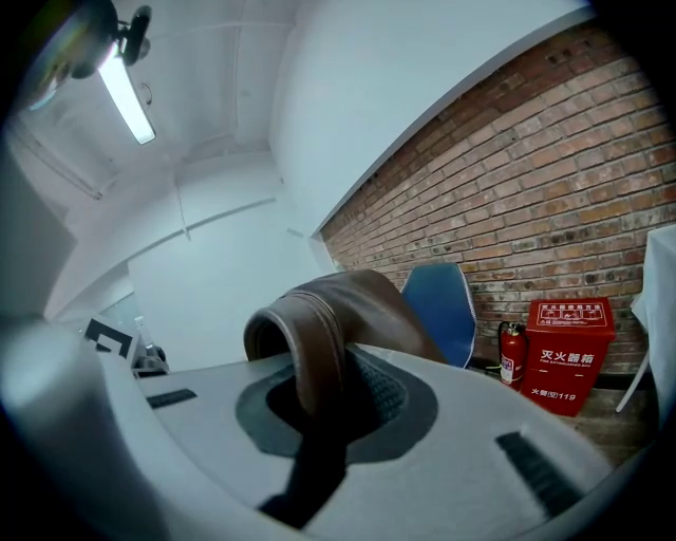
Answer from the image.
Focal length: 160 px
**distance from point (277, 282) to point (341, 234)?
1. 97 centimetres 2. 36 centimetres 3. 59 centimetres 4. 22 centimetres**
1

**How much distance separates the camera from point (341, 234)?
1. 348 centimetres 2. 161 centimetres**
2

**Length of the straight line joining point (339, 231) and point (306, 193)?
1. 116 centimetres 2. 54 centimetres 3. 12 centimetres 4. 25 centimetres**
2

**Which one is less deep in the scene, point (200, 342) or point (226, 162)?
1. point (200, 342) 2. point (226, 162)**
1

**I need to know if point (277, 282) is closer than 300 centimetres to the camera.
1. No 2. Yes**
2

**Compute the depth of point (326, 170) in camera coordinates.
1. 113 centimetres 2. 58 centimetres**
1

